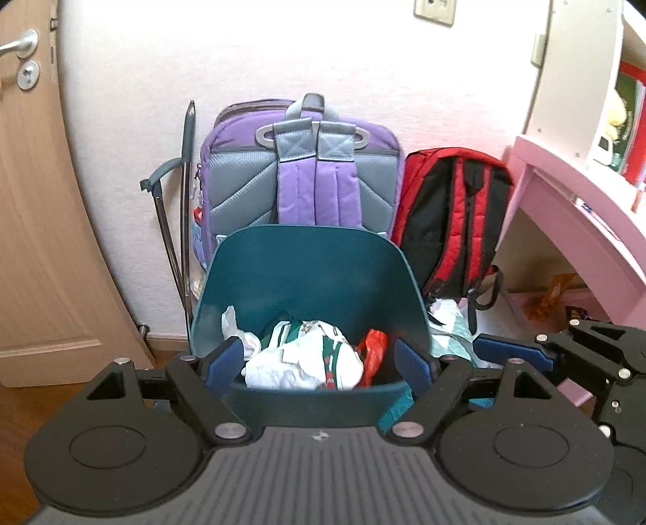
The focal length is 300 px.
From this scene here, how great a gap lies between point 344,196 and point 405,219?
0.728 feet

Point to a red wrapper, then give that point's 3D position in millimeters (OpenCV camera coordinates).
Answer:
(373, 351), at (68, 105, 371)

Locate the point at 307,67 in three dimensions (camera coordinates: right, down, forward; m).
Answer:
(-0.022, -0.355, 0.452)

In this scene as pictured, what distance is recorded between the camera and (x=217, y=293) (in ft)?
1.079

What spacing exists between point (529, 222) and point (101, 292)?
3.848ft

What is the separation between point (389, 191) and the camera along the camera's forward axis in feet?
1.481

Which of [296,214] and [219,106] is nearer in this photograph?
[296,214]

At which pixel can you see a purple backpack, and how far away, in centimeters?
(298,169), 38.8 centimeters

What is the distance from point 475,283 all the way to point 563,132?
41.3cm

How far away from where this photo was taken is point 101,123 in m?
0.443

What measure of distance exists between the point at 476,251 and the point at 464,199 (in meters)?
0.122

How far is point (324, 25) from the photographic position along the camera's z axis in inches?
15.70

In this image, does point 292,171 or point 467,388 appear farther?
point 292,171

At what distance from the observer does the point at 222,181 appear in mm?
396

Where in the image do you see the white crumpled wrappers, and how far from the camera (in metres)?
(298, 359), 0.363 metres

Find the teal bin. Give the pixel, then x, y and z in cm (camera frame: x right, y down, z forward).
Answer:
(307, 258), at (-1.7, -1.3, 41.8)

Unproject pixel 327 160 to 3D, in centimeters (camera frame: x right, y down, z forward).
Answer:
(1.1, -14.2, 38.6)

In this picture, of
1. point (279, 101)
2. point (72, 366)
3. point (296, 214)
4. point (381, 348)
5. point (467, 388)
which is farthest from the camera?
point (72, 366)

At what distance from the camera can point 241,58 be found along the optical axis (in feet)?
1.396

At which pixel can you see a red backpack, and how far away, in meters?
(452,209), 0.568 meters

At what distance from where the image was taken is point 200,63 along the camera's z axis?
0.417 m

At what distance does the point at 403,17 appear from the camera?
0.390 m
